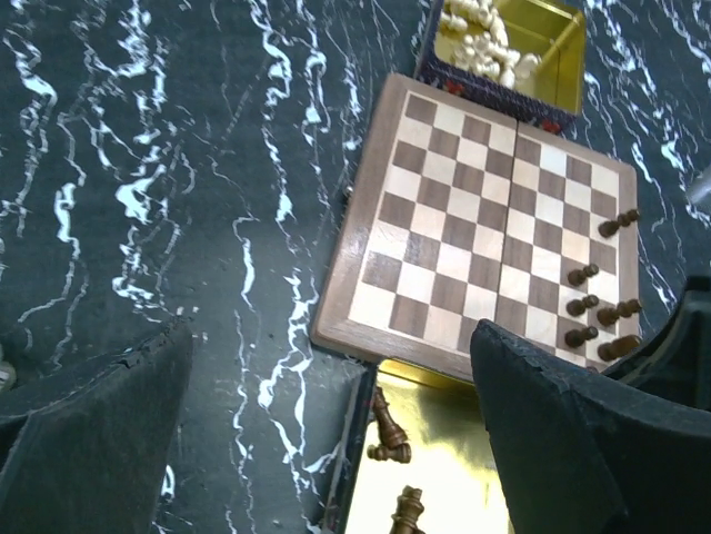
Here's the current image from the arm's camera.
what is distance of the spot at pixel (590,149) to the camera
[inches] 20.4 inches.
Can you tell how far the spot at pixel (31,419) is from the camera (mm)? 69 millimeters.
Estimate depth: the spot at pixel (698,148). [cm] 60.8 centimeters.
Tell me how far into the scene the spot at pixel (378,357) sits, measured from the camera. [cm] 37.4 centimeters.
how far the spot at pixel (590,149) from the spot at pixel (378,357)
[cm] 33.6 centimeters.
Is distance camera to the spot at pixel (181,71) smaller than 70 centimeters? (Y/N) Y.
